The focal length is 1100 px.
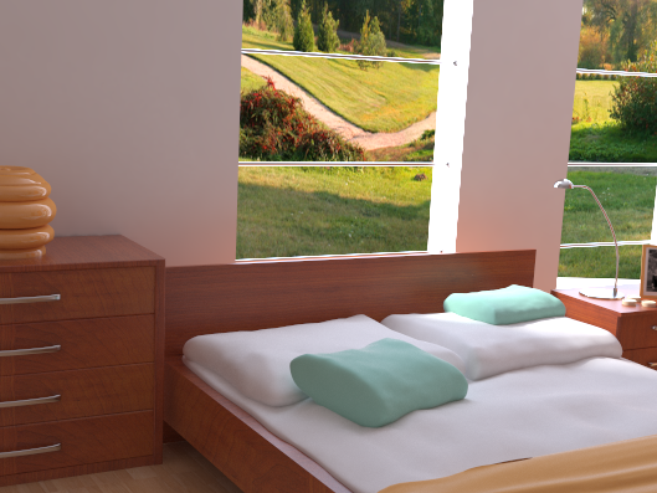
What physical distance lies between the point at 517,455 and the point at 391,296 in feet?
3.96

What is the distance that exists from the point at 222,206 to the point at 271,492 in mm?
1237

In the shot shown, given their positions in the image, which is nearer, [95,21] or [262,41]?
[95,21]

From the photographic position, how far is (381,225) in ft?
20.7

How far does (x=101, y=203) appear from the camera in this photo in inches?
137

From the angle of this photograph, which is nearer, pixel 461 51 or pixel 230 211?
pixel 230 211

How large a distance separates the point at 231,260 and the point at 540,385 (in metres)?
1.15

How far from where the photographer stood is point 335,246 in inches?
246

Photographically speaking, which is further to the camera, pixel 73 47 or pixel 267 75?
pixel 267 75

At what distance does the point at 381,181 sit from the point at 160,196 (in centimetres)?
283

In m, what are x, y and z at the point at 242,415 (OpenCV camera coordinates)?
(-0.22, 0.44, 2.89)

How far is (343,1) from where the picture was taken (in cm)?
601

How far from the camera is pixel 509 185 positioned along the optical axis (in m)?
4.21

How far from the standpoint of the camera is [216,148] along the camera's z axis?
11.9ft

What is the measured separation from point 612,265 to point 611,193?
0.44m

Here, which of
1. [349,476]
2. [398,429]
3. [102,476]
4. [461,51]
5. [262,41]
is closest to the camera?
[349,476]

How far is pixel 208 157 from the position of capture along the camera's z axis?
3.62 m

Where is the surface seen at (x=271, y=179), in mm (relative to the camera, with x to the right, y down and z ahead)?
(-307, -362, 6043)

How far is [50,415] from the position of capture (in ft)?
10.2

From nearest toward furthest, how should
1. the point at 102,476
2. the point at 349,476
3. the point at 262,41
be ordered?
the point at 349,476, the point at 102,476, the point at 262,41

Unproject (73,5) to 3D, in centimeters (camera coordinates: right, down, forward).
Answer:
(-75, -71, 335)

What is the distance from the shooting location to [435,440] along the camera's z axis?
269cm

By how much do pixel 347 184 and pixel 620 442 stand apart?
373 cm
